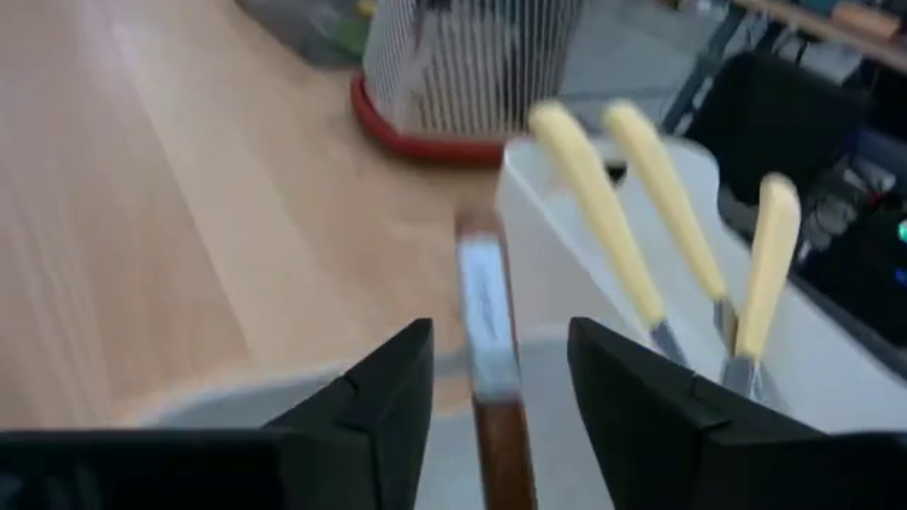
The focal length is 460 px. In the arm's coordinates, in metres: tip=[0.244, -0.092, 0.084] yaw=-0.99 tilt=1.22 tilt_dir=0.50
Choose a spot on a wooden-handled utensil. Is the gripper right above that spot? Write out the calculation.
Wooden-handled utensil: pixel (780, 203)
Spot straight below the gripper: (431, 494)
Error right in the image: about 0.182 m
Error up in the image: about 0.144 m
Image right, in the arm's axes = (cos(yaw), sin(yaw)) = (cos(-0.99), sin(-0.99)) = (0.549, -0.836)
Image up, in the arm's axes = (-sin(yaw), cos(yaw)) = (0.836, 0.549)
Move = error right * image right + error up * image up = 0.182 * (0.549, -0.836) + 0.144 * (0.836, 0.549) = (0.220, -0.073) m
Target = tip + move = (0.244, -0.092) + (0.220, -0.073) = (0.464, -0.165) m
Distance to move = sqrt(0.220^2 + (-0.073)^2) = 0.232 m
Lined up (within 0.02 m)? 0.232 >= 0.02, so no
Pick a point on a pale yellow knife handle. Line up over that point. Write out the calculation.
Pale yellow knife handle: pixel (556, 128)
Spot straight below the gripper: (431, 494)
Error right in the image: about 0.037 m
Error up in the image: about 0.131 m
Image right, in the arm's axes = (cos(yaw), sin(yaw)) = (cos(-0.99), sin(-0.99)) = (0.549, -0.836)
Image up, in the arm's axes = (-sin(yaw), cos(yaw)) = (0.836, 0.549)
Move = error right * image right + error up * image up = 0.037 * (0.549, -0.836) + 0.131 * (0.836, 0.549) = (0.130, 0.041) m
Target = tip + move = (0.244, -0.092) + (0.130, 0.041) = (0.374, -0.051) m
Distance to move = sqrt(0.130^2 + 0.041^2) = 0.136 m
Lined up before moving (within 0.02 m)? 0.136 >= 0.02, so no
